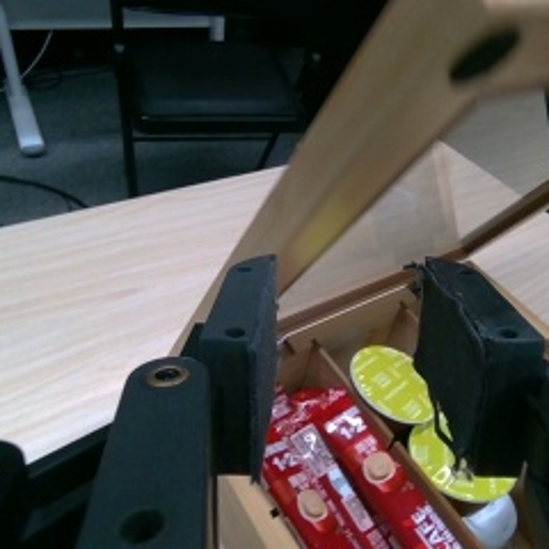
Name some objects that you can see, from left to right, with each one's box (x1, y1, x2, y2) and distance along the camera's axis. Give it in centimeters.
1. black chair: [112, 0, 320, 197]; 112.1 cm
2. red snack packet: [263, 389, 389, 549]; 22.4 cm
3. red snack packet: [323, 398, 460, 549]; 23.1 cm

